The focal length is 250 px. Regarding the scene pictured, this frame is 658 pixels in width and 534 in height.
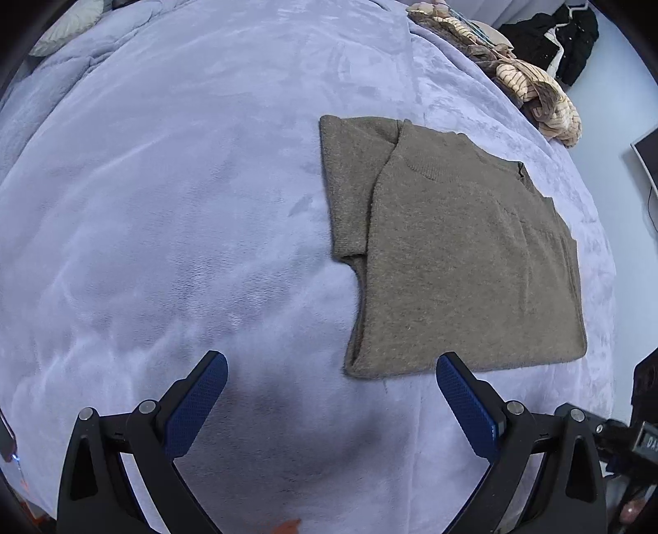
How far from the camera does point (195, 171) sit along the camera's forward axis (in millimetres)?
174

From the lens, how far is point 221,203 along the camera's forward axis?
0.578ft

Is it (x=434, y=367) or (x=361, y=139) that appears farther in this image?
(x=361, y=139)

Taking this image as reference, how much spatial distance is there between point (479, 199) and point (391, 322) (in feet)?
0.615

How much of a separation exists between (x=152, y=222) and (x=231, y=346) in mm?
113

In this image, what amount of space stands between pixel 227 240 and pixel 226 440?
0.467 feet

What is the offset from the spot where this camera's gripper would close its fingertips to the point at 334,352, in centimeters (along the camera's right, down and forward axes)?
(0.3, 1.6, 4.4)

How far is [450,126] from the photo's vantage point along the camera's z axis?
0.293m

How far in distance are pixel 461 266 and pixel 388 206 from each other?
0.090 m

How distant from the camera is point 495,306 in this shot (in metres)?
0.223

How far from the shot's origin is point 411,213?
8.46 inches

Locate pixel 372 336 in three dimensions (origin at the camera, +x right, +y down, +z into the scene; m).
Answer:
(0.030, 0.040, 0.178)

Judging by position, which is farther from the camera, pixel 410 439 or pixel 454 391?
pixel 410 439

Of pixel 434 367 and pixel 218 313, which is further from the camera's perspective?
pixel 434 367

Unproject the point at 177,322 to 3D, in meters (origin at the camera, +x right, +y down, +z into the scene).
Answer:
(-0.104, 0.028, 0.149)

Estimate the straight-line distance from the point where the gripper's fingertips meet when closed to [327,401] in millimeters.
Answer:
60

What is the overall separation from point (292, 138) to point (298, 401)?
223 millimetres

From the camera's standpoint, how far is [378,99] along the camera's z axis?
0.868ft

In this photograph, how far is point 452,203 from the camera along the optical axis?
0.234 m

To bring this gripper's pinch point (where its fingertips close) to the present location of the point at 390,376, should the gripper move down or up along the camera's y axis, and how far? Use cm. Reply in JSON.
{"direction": "down", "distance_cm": 3.8}

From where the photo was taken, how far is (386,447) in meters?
0.164

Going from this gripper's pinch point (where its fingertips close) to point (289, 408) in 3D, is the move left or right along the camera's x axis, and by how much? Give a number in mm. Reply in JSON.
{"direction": "left", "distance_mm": 28}

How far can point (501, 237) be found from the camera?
0.786ft

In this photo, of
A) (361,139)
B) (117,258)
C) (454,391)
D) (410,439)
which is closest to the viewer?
(454,391)

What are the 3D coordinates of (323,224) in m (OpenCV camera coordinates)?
(-0.006, -0.045, 0.199)

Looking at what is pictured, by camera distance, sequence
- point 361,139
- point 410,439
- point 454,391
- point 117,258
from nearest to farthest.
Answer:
point 454,391
point 117,258
point 410,439
point 361,139

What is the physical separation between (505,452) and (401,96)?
39.2 cm
